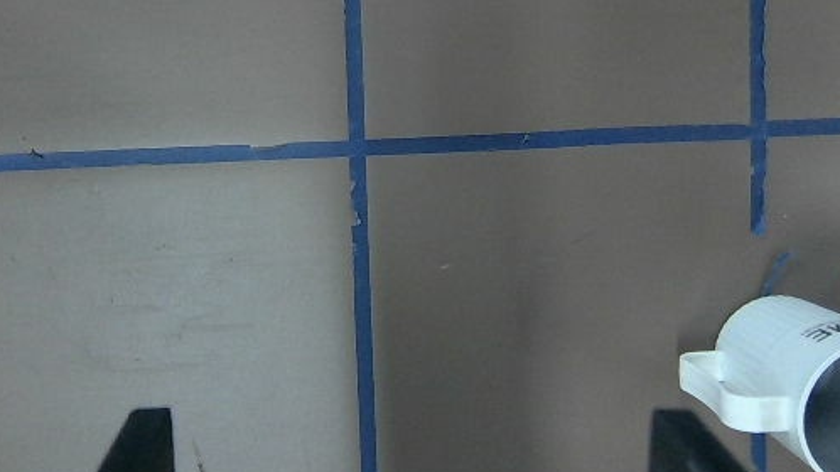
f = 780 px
Counting only the direction the gripper points, the cup near 791,368 is ahead of the jaw tips by 23.2 centimeters.
The lateral correction needed for the cup near 791,368 is to the right.
